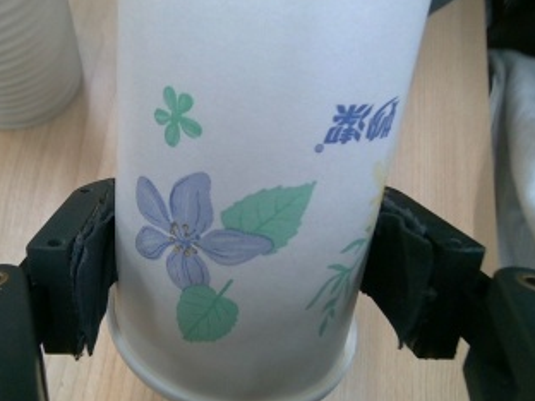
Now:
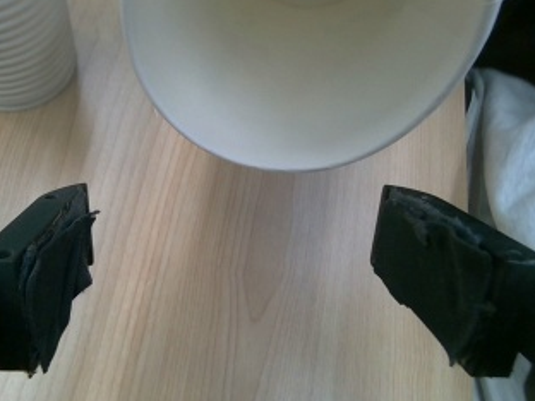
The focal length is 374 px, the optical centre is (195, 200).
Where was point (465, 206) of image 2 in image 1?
[491, 202]
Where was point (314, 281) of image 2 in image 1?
hidden
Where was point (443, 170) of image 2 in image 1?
[468, 166]
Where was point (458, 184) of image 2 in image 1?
[484, 180]
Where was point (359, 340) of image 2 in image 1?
[390, 349]
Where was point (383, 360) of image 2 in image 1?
[415, 369]
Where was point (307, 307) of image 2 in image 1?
hidden
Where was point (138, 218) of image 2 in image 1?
hidden
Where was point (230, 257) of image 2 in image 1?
hidden
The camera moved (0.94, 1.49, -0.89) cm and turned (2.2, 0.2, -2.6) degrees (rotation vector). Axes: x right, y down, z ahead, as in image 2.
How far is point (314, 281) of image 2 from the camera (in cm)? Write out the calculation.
Match in image 1: hidden, so can't triangulate
Depth by eye ≈ 20.4 cm
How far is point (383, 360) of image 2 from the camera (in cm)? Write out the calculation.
Match in image 1: (415, 369)
Lens distortion: small
With the camera's turn undone = (415, 369) rotated by (-2.2, -0.2, 2.6) degrees = (409, 396)
Disparity in y = 396 − 360 = 36 px
Pixels from centre = 396 − 200 = 196 px
Depth = (focal length × move down − pixels from centre × move ahead) ÷ disparity = (374 × 1.49 − 196 × (-0.89)) ÷ 36 = (557.26 − (-174.44)) ÷ 36 = 731.7 ÷ 36 = 20.3 cm
